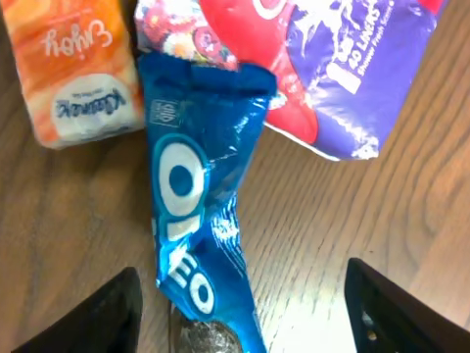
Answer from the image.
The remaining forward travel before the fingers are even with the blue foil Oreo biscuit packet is 47 mm.
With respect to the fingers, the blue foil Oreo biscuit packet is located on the left.
